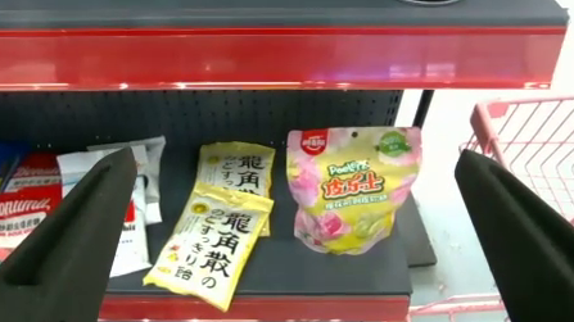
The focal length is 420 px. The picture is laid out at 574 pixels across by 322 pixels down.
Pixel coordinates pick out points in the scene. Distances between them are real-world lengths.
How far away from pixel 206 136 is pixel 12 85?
19.36 inches

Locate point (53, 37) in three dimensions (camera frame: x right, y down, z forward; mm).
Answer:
(-153, -80, 267)

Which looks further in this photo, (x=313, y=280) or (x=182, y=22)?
(x=313, y=280)

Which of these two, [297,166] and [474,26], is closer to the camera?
[474,26]

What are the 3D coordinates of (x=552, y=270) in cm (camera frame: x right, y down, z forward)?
(5.3, 2.2, 8.7)

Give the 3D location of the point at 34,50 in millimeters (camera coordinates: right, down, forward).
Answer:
(-168, -73, 269)

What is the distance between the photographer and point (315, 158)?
21.54 inches

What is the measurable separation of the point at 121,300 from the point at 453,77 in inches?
20.48

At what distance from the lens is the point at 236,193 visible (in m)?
0.681

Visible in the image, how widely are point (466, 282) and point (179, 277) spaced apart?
2.975 feet

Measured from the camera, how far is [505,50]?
29.4 cm

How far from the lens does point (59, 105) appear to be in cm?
70.2

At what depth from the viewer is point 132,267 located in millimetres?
600

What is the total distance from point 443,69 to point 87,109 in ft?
2.016

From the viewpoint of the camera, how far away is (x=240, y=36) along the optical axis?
276 mm

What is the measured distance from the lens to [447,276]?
1.198m

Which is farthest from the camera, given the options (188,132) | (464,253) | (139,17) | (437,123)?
(437,123)

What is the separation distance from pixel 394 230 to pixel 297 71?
48.3cm

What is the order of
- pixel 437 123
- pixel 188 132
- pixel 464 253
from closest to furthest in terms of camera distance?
pixel 188 132
pixel 464 253
pixel 437 123

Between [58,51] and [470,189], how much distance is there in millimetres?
263

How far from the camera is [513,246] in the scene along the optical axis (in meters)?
0.101

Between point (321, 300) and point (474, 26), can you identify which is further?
point (321, 300)

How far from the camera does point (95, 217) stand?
94 mm
